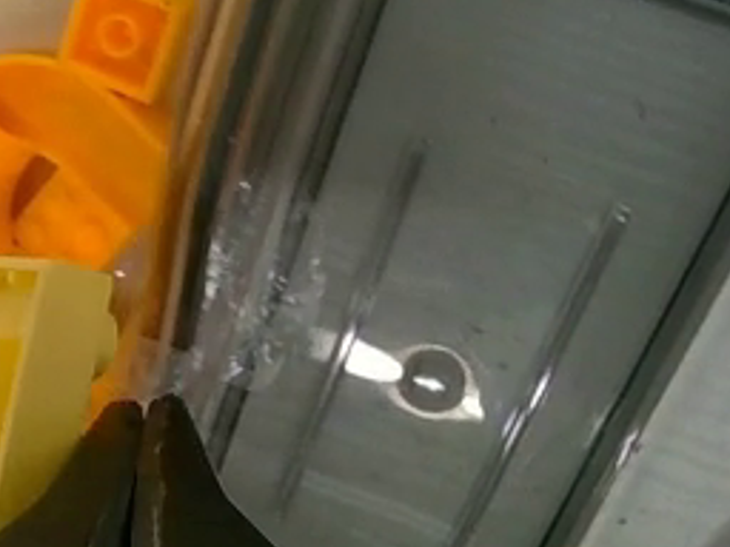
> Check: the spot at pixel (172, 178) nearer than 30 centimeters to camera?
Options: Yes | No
Yes
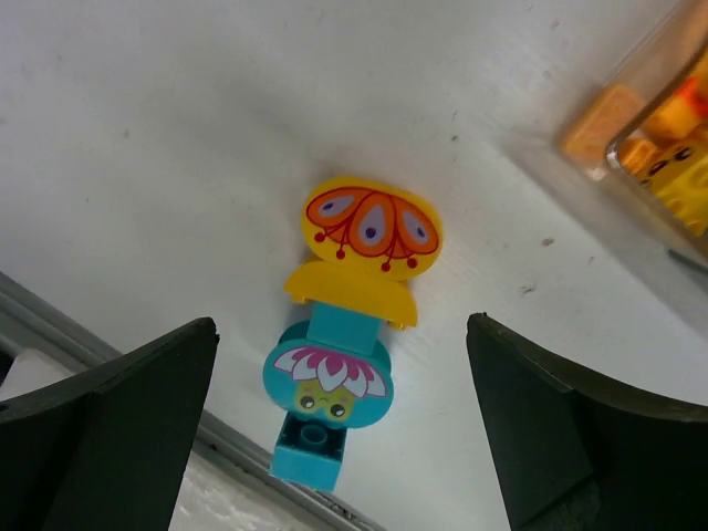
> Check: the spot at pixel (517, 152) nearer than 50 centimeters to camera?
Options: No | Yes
Yes
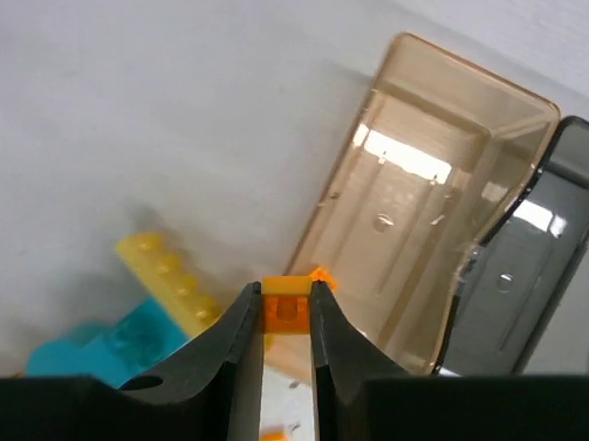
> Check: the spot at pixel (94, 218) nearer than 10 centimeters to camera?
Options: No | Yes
No
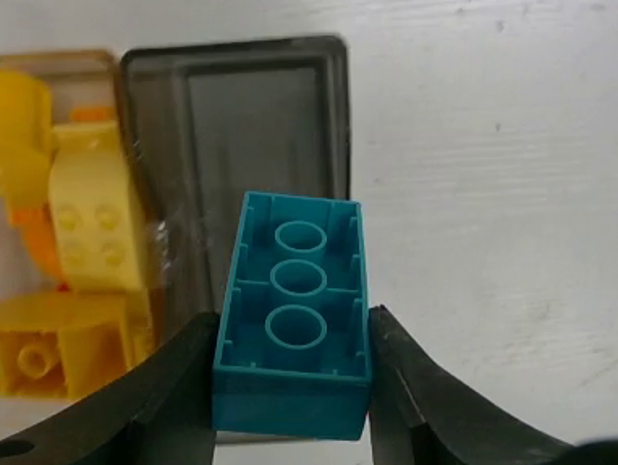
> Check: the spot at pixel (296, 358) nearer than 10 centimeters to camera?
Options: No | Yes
No
